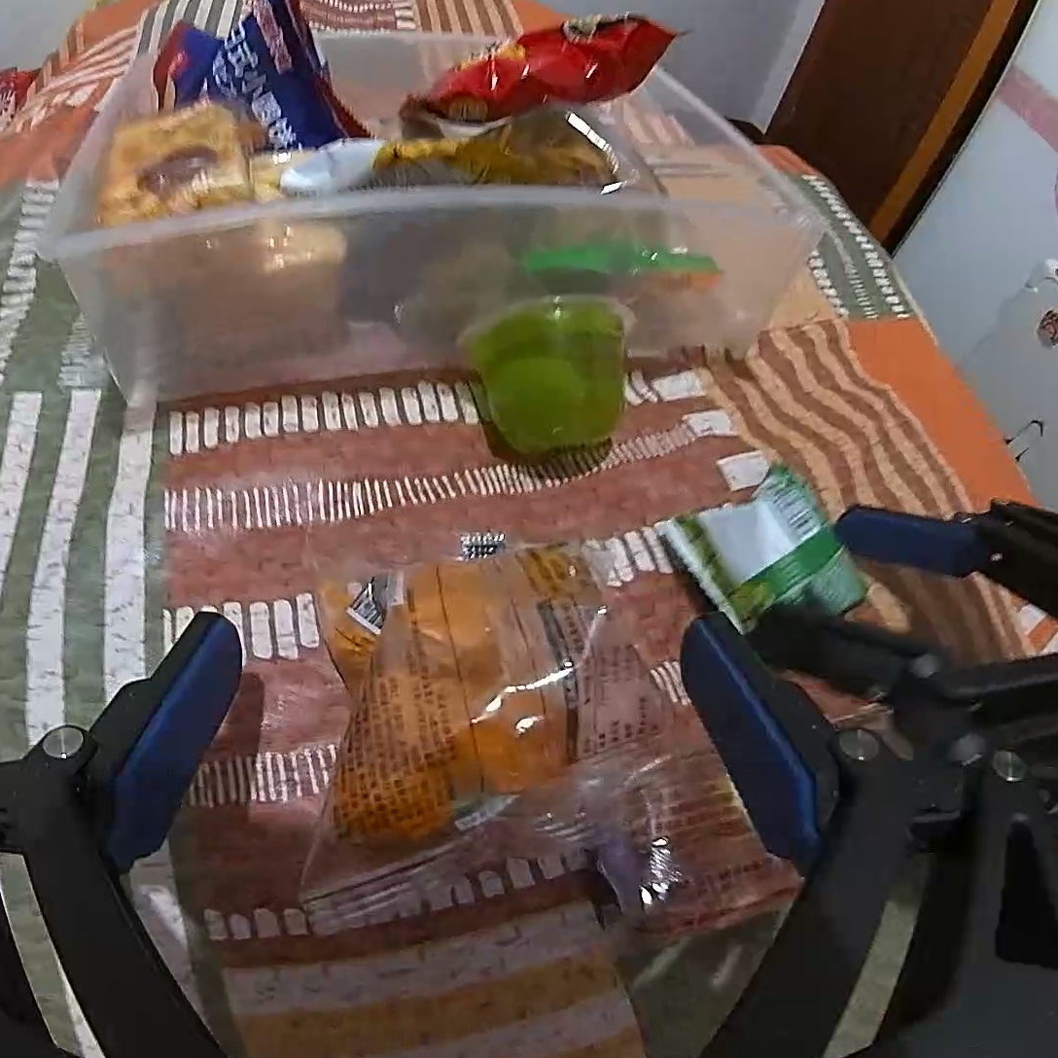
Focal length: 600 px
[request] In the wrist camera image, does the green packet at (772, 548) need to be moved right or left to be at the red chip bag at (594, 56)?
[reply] left
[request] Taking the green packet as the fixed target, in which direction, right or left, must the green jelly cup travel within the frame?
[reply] right
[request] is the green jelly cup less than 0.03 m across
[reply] no
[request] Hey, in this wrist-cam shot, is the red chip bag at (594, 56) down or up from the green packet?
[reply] up
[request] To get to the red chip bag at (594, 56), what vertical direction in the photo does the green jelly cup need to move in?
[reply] up
